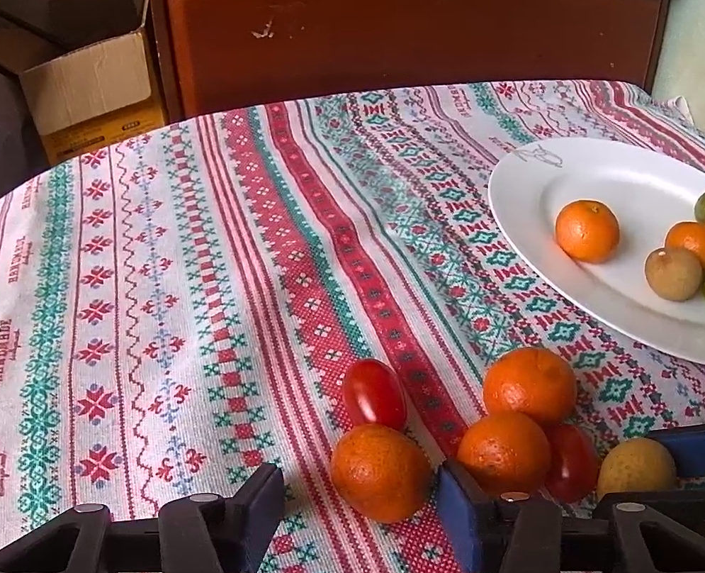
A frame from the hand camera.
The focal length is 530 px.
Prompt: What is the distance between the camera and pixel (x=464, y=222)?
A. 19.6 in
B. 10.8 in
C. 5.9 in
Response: B

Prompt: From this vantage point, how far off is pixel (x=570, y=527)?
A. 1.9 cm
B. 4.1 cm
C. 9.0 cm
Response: C

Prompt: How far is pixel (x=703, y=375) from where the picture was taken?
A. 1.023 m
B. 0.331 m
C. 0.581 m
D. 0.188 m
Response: D

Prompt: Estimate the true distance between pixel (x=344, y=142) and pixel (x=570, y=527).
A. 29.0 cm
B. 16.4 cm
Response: A

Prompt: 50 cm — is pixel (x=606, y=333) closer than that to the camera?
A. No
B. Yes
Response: B

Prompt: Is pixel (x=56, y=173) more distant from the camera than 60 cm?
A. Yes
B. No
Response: B

